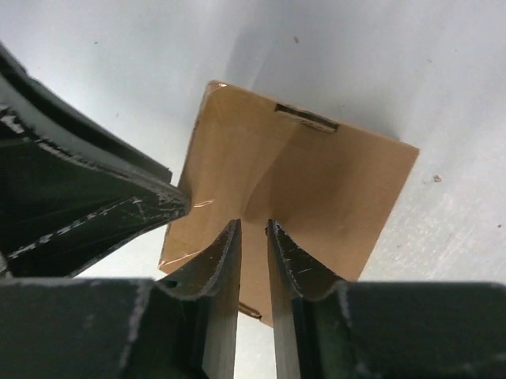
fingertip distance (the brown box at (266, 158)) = 3cm
